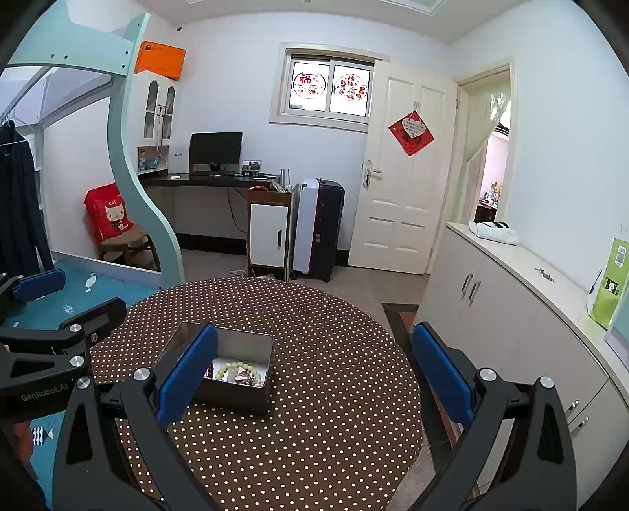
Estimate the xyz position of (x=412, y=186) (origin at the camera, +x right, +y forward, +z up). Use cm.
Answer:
(89.7, 202.6, 63.5)

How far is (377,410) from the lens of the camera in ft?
0.938

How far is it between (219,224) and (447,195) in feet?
7.460

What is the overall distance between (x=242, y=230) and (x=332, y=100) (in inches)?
61.50

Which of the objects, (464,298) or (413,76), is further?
(413,76)

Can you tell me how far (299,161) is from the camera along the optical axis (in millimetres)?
2059

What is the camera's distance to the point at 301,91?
1.925 metres

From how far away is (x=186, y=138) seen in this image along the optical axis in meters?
1.920

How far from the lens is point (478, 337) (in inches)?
32.13

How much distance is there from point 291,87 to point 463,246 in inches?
79.42

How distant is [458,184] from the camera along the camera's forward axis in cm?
197.2

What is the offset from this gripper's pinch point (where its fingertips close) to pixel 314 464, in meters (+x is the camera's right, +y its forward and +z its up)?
(-0.001, 0.078, -0.207)

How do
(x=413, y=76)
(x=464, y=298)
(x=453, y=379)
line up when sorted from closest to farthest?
(x=453, y=379)
(x=464, y=298)
(x=413, y=76)

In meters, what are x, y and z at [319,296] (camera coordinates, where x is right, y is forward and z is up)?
(0.010, 0.553, -0.092)

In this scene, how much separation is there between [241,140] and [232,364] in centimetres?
205.2

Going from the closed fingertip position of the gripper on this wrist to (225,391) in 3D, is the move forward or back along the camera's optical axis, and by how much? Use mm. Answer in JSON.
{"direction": "forward", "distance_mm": 112}

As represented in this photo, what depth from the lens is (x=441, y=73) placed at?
155.7cm

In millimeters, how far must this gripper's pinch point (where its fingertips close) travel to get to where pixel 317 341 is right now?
310

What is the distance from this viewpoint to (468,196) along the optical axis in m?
2.049

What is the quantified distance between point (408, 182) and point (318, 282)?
1.207 meters

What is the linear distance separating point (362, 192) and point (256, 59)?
5.400 ft

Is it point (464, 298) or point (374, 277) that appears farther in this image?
point (374, 277)

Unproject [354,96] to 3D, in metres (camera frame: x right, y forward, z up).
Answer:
(0.378, 1.927, 1.516)

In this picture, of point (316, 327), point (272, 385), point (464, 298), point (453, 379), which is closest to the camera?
point (453, 379)

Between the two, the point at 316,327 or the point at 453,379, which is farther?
the point at 316,327

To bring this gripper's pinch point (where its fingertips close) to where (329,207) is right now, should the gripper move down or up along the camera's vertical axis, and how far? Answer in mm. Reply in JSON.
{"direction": "up", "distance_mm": 398}

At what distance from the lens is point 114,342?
307 mm
